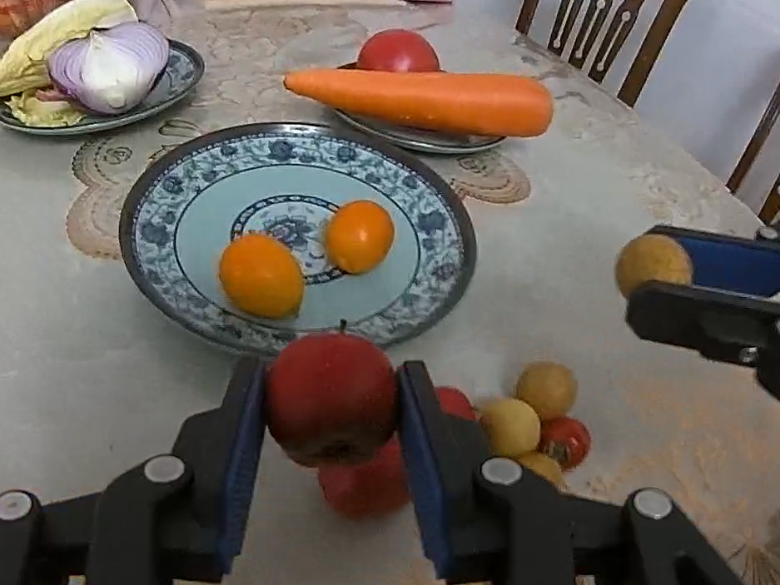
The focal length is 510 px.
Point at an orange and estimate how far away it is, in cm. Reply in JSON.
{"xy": [358, 235], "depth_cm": 22.8}
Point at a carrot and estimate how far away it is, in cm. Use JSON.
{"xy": [423, 100], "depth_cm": 31.9}
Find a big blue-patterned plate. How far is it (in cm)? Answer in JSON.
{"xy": [280, 182], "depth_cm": 29.0}
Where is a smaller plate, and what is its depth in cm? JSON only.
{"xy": [182, 73], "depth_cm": 38.0}
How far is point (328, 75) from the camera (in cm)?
32.6
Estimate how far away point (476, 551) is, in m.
0.065
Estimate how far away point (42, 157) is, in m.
0.297
